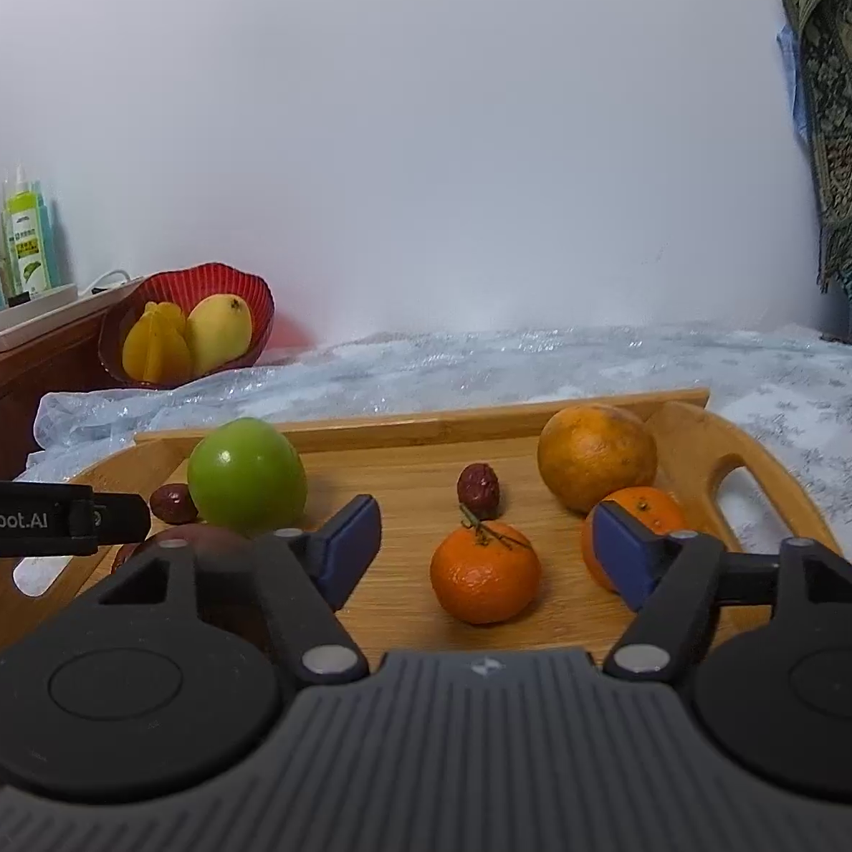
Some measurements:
Q: Between the wooden tray and the orange at (484, 569), what's closest to the camera?
A) the orange
B) the wooden tray
A: A)
Q: What's the distance from my viewpoint to the red bowl?
A) 357 mm
B) 213 mm
C) 127 mm
D) 598 mm
A: D)
Q: What's the length of the vector from the red bowl at (181, 287) to the wooden tray at (408, 462)?
A) 816 mm
B) 488 mm
A: B)
Q: Measure the width of the orange at (484, 569) from the image.
A) 23 mm
B) 40 mm
A: B)
